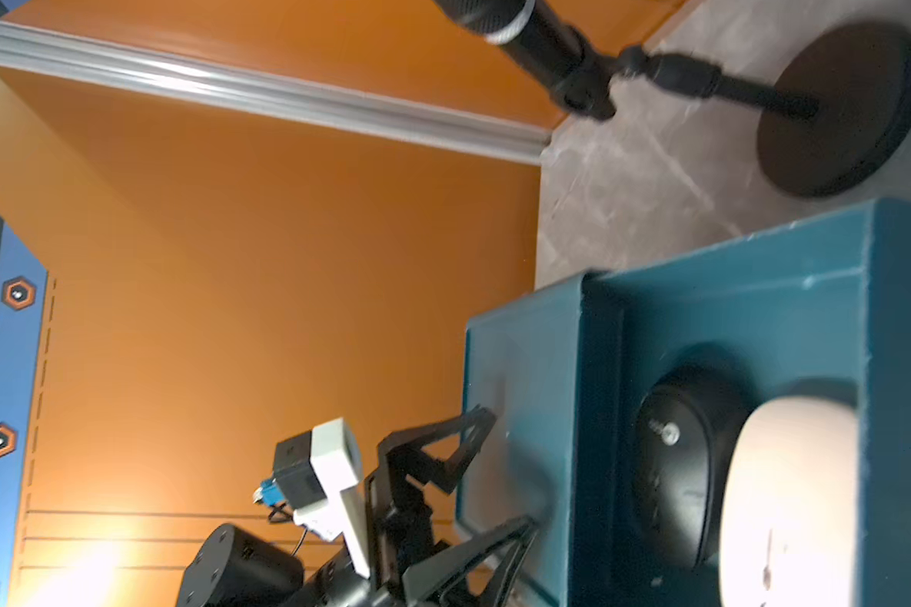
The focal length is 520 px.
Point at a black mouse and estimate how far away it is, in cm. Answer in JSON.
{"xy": [696, 410], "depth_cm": 25.5}
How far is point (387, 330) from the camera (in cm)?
85.9
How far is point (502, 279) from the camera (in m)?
0.911
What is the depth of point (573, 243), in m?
0.767
